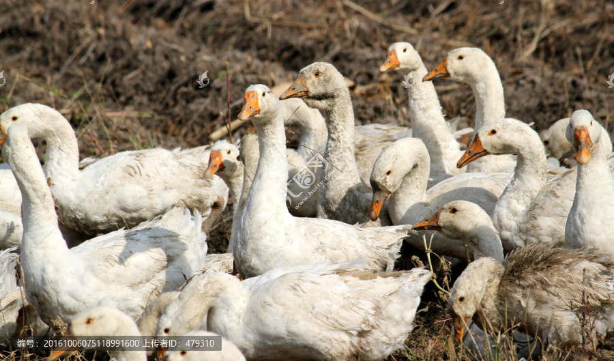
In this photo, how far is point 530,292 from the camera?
28.3 ft

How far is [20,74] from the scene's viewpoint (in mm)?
18922

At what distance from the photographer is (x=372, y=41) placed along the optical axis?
20.6 metres

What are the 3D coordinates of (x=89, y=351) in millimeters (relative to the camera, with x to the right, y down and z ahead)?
(-1670, 1312, 10062)

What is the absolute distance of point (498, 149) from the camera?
11.2 meters

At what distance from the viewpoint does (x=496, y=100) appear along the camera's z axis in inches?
520

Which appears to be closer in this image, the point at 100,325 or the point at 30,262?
the point at 100,325

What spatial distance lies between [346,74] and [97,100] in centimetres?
362

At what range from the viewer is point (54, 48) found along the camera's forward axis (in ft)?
67.6

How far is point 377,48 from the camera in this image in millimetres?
20297

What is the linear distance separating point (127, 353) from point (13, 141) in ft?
8.23

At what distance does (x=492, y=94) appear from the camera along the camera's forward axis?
13227mm

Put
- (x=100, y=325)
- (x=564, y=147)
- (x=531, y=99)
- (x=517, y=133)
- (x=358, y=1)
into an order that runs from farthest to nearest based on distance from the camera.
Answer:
1. (x=358, y=1)
2. (x=531, y=99)
3. (x=564, y=147)
4. (x=517, y=133)
5. (x=100, y=325)

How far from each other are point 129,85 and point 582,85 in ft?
20.8

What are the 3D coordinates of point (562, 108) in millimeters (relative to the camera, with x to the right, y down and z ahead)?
(3308, -927, 17000)

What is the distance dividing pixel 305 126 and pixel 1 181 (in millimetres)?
3848

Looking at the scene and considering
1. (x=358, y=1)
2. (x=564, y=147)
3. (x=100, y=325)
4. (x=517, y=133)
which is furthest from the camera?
(x=358, y=1)

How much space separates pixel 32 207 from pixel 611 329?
14.2ft

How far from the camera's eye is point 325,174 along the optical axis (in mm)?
12305

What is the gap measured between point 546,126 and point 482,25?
18.6 ft

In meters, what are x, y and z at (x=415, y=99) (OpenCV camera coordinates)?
(1.13, -0.84, 13.61)

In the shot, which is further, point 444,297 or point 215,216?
point 215,216

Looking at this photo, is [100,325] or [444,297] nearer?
[100,325]
